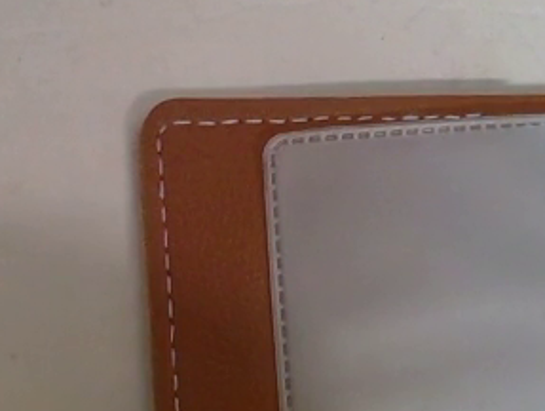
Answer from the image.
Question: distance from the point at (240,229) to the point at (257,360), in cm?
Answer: The real-world distance between the point at (240,229) and the point at (257,360) is approximately 1.7 cm.

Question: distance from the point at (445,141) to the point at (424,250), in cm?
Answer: The real-world distance between the point at (445,141) and the point at (424,250) is approximately 1.5 cm.

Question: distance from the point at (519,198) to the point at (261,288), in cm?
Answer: The real-world distance between the point at (519,198) and the point at (261,288) is approximately 3.9 cm.

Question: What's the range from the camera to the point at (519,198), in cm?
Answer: Measured from the camera, the point at (519,198) is 10.9 cm away.

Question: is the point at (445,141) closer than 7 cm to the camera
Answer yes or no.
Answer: No.

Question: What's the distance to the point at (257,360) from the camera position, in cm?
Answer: Looking through the camera, the point at (257,360) is about 9.5 cm away.

